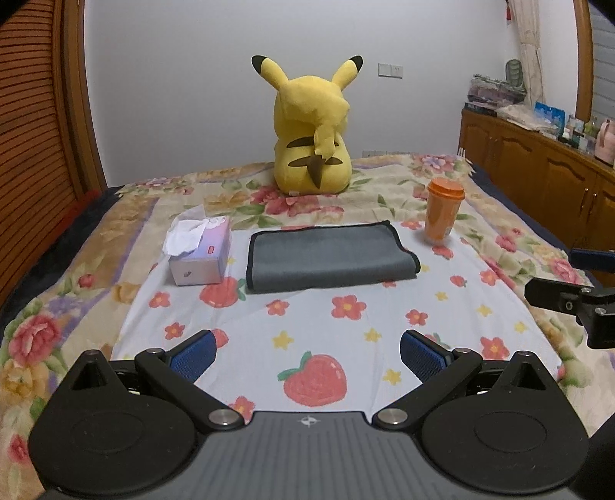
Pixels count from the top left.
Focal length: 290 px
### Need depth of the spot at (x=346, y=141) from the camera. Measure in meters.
1.740 m

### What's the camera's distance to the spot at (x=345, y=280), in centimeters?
47.3 cm

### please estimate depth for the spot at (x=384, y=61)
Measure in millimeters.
1418 mm

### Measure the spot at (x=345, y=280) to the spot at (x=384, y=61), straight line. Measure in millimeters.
1666 mm

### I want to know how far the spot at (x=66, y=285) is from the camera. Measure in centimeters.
43.5 cm

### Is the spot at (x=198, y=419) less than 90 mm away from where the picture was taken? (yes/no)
Yes

